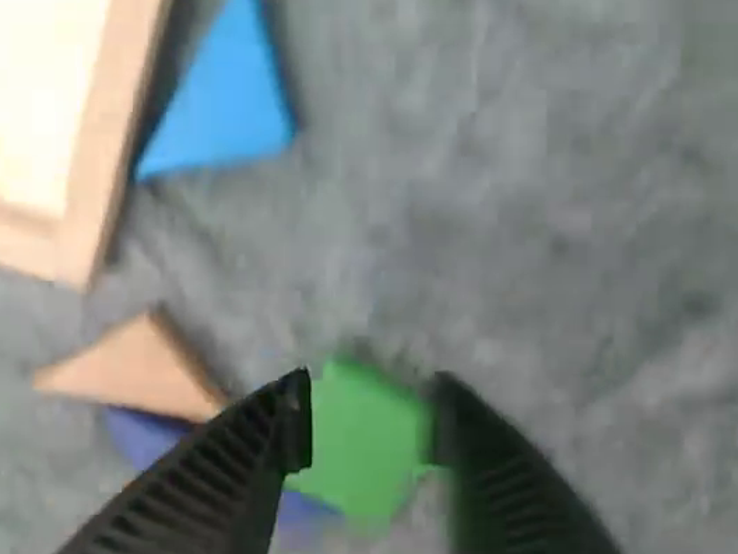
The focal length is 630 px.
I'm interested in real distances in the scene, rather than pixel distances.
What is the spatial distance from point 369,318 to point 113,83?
7.4cm

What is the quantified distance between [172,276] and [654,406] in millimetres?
121

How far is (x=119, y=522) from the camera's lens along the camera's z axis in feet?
0.274

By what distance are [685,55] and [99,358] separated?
14.1cm

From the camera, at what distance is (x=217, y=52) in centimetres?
12.3

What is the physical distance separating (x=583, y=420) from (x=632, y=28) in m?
0.090

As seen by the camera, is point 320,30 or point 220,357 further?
point 220,357

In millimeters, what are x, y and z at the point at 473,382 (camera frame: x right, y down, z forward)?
(25, 26, 157)

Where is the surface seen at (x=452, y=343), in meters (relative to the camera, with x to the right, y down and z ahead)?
(0.020, 0.016, 0.153)

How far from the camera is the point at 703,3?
0.435ft

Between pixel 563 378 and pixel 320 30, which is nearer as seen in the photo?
pixel 320 30

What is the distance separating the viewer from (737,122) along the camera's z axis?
5.51 inches

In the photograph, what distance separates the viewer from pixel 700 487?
6.59 inches

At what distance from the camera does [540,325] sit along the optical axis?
0.501 feet

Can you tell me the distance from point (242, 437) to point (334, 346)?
51 millimetres

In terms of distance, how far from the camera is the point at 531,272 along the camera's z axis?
0.488 feet

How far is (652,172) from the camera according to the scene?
5.62 inches

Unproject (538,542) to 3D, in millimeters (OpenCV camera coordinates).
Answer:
(22, 34, 84)

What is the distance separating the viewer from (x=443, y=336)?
0.153 meters

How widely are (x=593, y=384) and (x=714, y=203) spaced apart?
0.161ft
